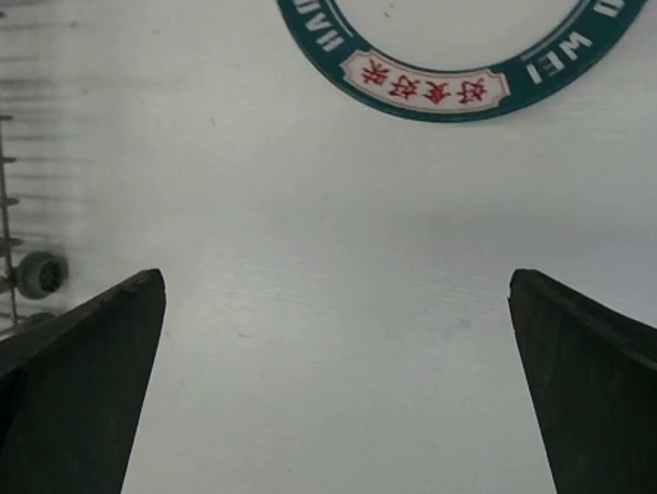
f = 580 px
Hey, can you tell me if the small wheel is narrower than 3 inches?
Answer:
yes
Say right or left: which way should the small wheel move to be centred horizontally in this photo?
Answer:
right
